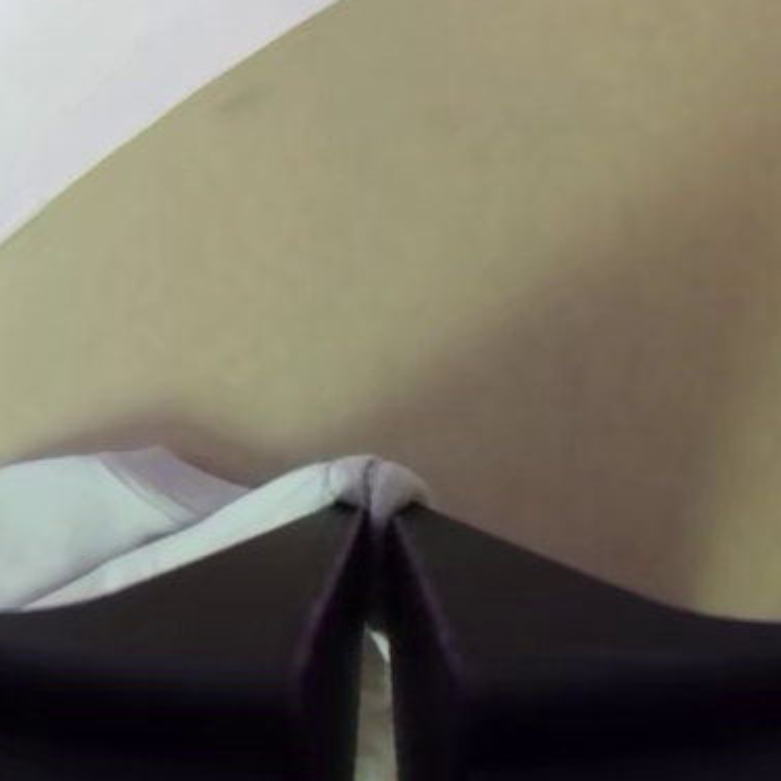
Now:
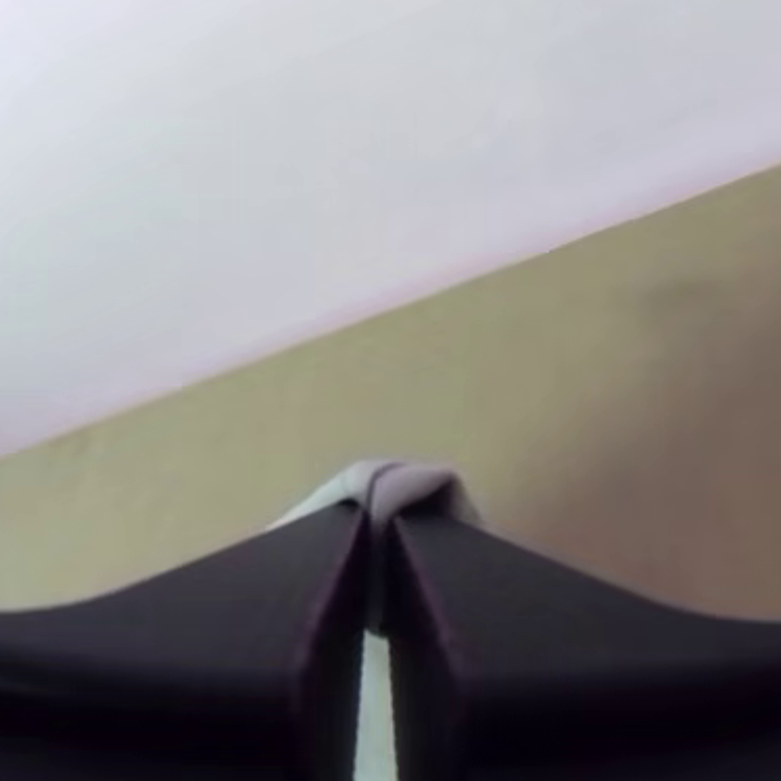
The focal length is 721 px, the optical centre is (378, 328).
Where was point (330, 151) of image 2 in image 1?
[63, 74]
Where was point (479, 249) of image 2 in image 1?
[152, 111]
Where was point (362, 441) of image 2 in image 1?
[104, 219]
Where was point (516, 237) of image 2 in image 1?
[171, 99]
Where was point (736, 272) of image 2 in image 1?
[272, 82]
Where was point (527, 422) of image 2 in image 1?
[178, 179]
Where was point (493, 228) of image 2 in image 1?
[157, 97]
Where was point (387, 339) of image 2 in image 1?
[110, 169]
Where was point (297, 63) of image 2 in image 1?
[39, 32]
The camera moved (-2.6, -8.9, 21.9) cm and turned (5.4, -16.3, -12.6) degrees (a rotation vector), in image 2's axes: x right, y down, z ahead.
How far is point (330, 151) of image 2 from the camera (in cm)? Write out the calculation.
Same point in image 1: (63, 74)
Lens distortion: too large to triangulate
Estimated depth ≈ 25.3 cm
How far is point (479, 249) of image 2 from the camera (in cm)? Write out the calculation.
Same point in image 1: (152, 111)
Lens distortion: too large to triangulate
Estimated depth ≈ 27.5 cm
